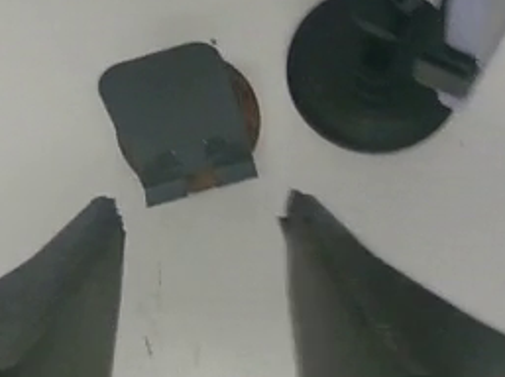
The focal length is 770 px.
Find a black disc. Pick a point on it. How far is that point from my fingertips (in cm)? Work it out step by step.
Where the fingertips would meet: at (203, 209), depth ≈ 14.9 cm
Black disc: at (386, 118), depth ≈ 47.4 cm
Forward = object depth - fingertip depth = 47.4 - 14.9 = 32.5 cm
Right of the fingertips ≈ 11.0 cm
Down from the fingertips ≈ -1.7 cm
Total distance = sqrt(forward^2 + right^2 + down^2) = sqrt(32.5^2 + 11.0^2 + (-1.7)^2) = 34.4 cm
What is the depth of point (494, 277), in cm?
45.4
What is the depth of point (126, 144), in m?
0.43
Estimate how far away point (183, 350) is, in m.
0.46
